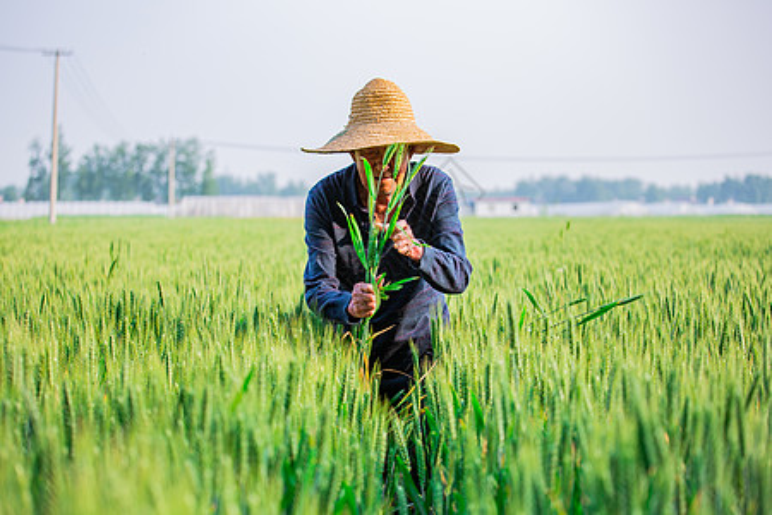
the green plant stalk @ (379, 232) length estimate = 1.6 ft
approx. length of the straw hat @ (381, 122) = 1.3 ft
the hat brim max extent = 1.3 ft
camera depth of the green plant stalk @ (379, 232) = 7.9 ft
